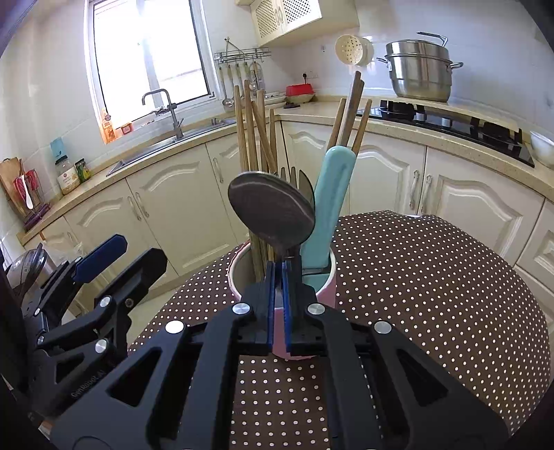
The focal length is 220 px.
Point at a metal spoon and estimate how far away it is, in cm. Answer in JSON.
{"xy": [268, 205], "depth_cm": 11.3}
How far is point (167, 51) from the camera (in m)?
1.045
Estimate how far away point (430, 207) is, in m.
0.525
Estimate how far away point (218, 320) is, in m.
0.073
